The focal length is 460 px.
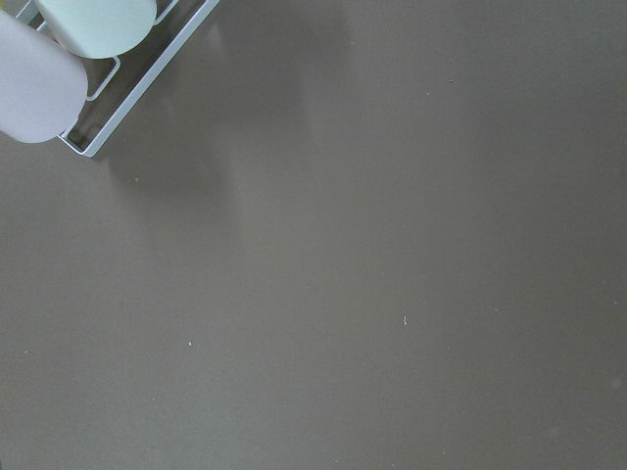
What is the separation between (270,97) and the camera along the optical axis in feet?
1.302

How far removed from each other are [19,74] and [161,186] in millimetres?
141

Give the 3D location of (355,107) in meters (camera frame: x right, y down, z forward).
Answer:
(0.035, -0.112, 0.391)

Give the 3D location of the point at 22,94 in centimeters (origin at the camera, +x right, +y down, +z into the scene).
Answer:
(-18.5, -9.1, 28.8)

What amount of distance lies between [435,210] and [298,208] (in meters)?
0.116

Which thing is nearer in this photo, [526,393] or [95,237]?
[526,393]

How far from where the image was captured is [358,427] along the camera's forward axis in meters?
0.385

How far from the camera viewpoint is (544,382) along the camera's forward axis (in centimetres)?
37.5

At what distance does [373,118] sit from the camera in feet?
1.279

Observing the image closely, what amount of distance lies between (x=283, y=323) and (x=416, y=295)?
11.6 centimetres

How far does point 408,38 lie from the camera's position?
38.9 centimetres

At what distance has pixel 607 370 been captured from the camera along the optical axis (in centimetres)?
37.2

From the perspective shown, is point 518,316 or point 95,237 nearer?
point 518,316

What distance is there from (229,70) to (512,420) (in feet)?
1.254

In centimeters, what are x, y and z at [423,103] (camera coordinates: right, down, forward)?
(9.3, -11.4, 38.7)

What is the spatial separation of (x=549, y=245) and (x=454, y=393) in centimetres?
14.6

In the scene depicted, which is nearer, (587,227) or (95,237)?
(587,227)

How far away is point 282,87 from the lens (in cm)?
39.6

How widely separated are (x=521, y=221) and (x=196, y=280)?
28.1 cm

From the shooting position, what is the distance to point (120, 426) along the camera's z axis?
1.311 ft

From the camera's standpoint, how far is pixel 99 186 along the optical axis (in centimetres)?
40.6
